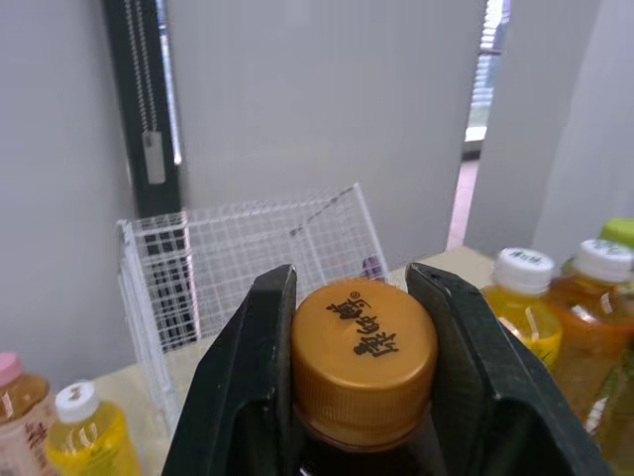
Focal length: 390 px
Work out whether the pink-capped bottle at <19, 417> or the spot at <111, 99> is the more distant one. the spot at <111, 99>
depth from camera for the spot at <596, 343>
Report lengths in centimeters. approx. 24.6 centimeters
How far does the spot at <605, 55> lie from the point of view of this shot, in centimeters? approx. 79.2 centimeters
